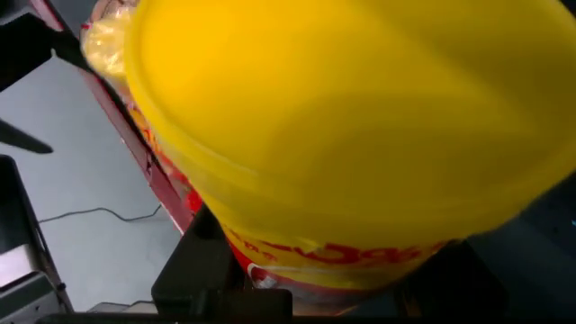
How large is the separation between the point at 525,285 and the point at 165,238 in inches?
48.41

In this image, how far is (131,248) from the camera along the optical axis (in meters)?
1.241

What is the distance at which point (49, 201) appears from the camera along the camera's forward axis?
1.348 metres

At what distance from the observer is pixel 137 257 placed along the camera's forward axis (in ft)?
4.008

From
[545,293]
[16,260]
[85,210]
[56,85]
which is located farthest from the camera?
[56,85]

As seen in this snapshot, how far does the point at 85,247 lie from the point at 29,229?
0.928m

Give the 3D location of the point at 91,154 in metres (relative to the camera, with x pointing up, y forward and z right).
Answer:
(0.041, 1.472, -0.972)

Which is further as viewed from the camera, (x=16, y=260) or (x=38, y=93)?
(x=38, y=93)

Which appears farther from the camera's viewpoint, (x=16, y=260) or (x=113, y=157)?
(x=113, y=157)

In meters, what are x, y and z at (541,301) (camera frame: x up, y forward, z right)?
(-0.141, 0.303, 0.258)

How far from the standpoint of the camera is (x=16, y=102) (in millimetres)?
1613

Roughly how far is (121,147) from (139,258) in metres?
0.586

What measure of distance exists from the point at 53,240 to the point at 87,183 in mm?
277

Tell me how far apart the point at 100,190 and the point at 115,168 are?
0.120 meters

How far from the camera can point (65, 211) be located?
1.324 m

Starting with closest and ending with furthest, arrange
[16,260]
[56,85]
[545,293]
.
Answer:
[545,293] → [16,260] → [56,85]

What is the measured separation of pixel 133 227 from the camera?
1287 millimetres

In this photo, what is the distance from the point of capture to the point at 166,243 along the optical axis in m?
1.242

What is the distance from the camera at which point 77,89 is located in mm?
1681

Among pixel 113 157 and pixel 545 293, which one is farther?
pixel 113 157

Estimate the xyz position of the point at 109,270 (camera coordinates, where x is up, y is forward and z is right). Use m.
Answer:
(-0.438, 1.202, -0.721)

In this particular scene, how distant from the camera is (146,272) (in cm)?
119.3

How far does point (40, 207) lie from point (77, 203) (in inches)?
6.20
